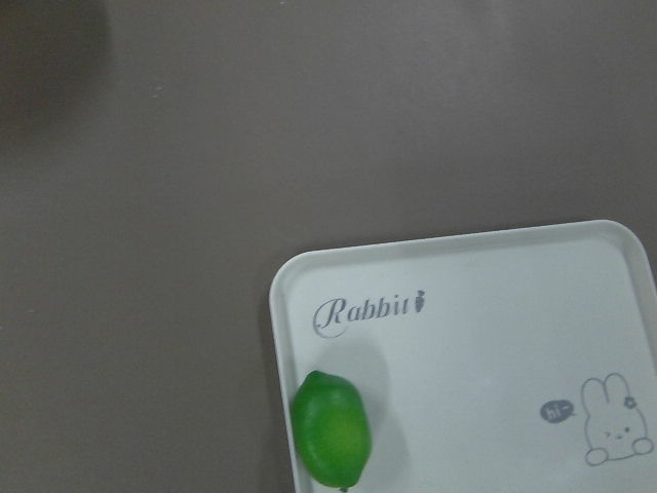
**Question:** What distance is the surface at 259,391 from the camera at? Give it in mm. A rough figure will do. Answer in JSON.
**Answer:** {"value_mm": 328}

**Question:** How much distance separates the camera from the surface at 149,60? Give it in mm. A rough figure will do. Answer in JSON.
**Answer:** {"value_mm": 362}

**Question:** Find the distance between the surface at 86,158 and the camera. Give it in mm. A rough figure will do. Answer in JSON.
**Answer:** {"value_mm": 340}

**Question:** Give the depth of the surface at 232,189 relative to the camera. Give it in mm. A rough figure will do. Answer in JSON.
**Answer:** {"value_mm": 353}

